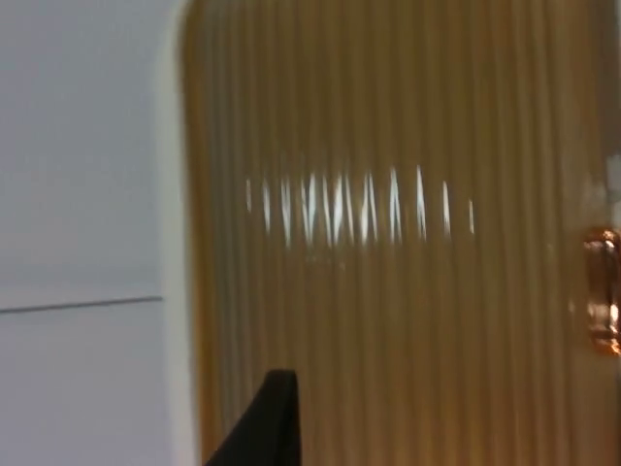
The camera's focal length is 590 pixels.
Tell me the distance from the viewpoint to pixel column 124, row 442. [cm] 53.4 centimetres.
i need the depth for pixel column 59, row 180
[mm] 490 millimetres.
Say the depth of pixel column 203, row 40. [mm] 268 millimetres.
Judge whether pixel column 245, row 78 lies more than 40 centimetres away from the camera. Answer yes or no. No.
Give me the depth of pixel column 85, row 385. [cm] 51.3 centimetres.
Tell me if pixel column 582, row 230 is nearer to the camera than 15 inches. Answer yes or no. Yes.
